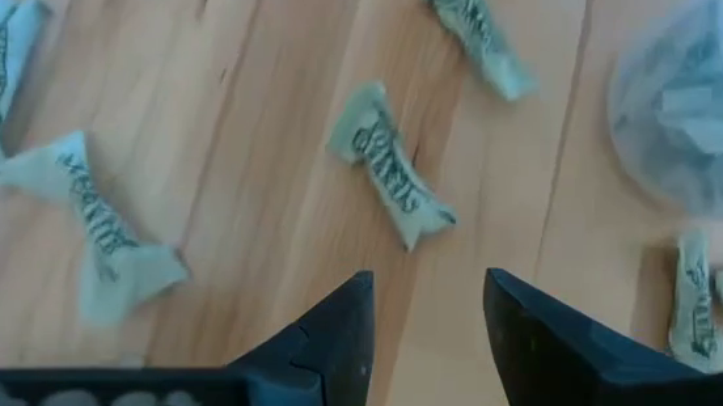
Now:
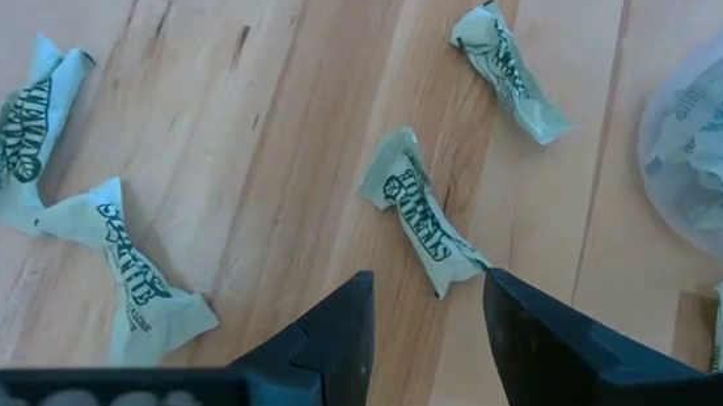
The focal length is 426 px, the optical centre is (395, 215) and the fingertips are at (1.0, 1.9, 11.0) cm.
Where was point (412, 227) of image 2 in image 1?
[380, 180]
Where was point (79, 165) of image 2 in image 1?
[40, 117]
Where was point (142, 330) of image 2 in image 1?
[110, 279]
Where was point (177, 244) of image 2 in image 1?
[144, 197]
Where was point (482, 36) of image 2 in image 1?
out of view
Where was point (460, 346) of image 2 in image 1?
[429, 297]
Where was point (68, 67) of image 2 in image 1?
[24, 16]
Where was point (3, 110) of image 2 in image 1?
out of view
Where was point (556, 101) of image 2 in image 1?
[524, 57]
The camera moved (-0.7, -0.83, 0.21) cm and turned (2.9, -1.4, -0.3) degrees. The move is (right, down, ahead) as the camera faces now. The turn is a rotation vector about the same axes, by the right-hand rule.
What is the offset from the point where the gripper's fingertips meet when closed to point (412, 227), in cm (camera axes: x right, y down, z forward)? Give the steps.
Match in image 1: (380, 180)
Lens distortion: small
Corrected for the turn = (380, 180) rotated by (-2.9, 1.4, 0.3) degrees = (391, 202)
Shift in y = 202 - 227 = -25 px
Pixels from centre = 202 - 215 = -13 px
Depth = (focal length × move down - pixels from centre × move ahead) / shift = (426 × (-0.83) - (-13) × 0.21) / (-25) = (-353.58 - (-2.73)) / (-25) = -350.85 / (-25) = 14.0 cm
Right of the camera = (x - centre x) × depth / focal length = (412 - 395) × 14.0 / 426 = 0.6 cm
Down from the camera = (y - centre y) × depth / focal length = (227 - 215) × 14.0 / 426 = 0.4 cm
From the fingertips = (right, down, depth) - fingertips = (0.6, 0.4, 14.0) - (1.0, 1.9, 11.0) = (-0.4, -1.5, 3.0) cm
Between the fingers? no
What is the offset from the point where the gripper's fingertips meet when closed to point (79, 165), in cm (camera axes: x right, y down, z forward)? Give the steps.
Match in image 1: (40, 117)
Lens distortion: small
Corrected for the turn = (40, 117) rotated by (-2.9, 1.4, 0.3) degrees = (61, 139)
Shift in y = 139 - 165 = -26 px
Pixels from centre = 139 - 215 = -76 px
Depth = (focal length × move down - pixels from centre × move ahead) / shift = (426 × (-0.83) - (-76) × 0.21) / (-26) = (-353.58 - (-15.96)) / (-26) = -337.62 / (-26) = 13.0 cm
Right of the camera ≈ -9.8 cm
Down from the camera ≈ -1.5 cm
From the fingertips = (right, down, depth) - fingertips = (-9.8, -1.5, 13.0) - (1.0, 1.9, 11.0) = (-10.8, -3.4, 2.0) cm
Between the fingers? no
